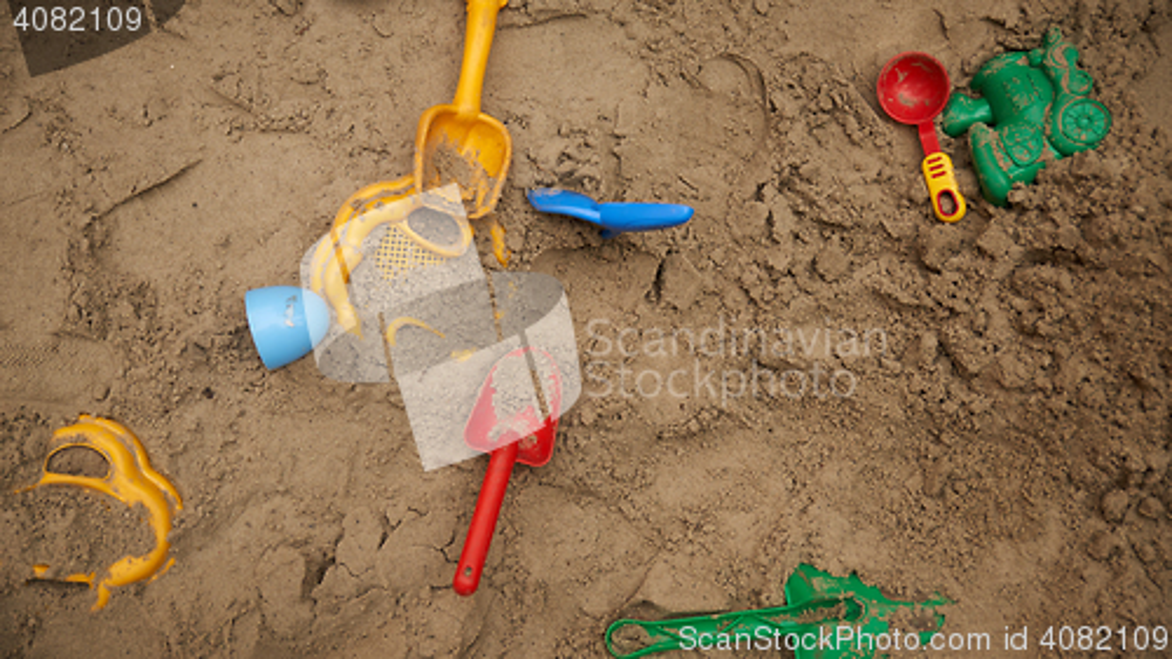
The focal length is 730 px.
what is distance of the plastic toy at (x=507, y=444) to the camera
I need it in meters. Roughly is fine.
0.57 m
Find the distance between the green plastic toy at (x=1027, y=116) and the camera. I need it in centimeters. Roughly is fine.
58 cm
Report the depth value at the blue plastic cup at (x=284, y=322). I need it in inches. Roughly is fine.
22 in
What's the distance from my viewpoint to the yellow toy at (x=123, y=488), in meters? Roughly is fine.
0.55 m
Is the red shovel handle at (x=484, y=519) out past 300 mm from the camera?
Yes
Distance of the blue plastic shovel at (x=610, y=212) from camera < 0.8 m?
Yes
